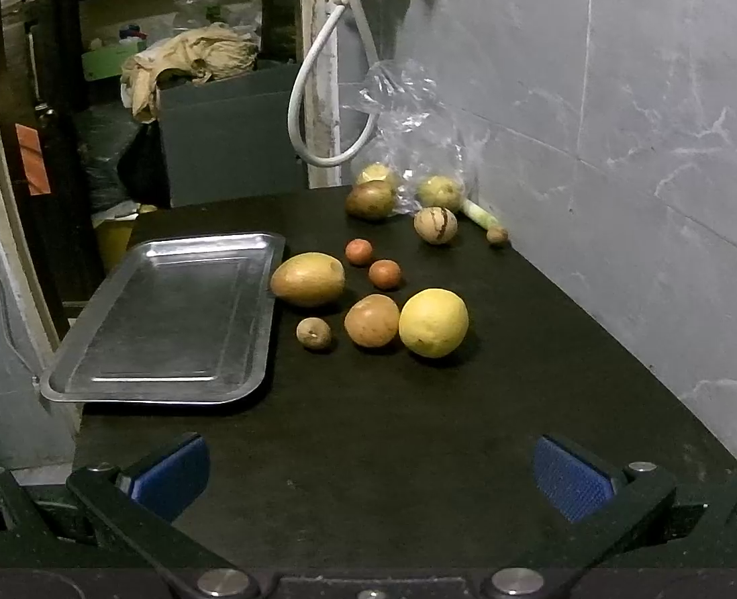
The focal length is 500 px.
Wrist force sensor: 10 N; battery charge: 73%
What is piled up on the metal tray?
Nothing, the tray is empty.

Which sits in front relative to the camera, the surface at <243, 363> or the black table at <400, 425>?
The black table at <400, 425>.

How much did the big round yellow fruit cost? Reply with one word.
Unknown

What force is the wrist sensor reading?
10 N

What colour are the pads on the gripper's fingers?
The pads on the gripper's fingers are blue.

The big yellow citrus at <433, 322> vs the mango at <307, 279>: is the first one nearer the camera?
Yes.

For the plastic bag at <413, 123> and the round orange-brown fruit at <371, 321>, how much farther from the camera is the first?
9.1 in.

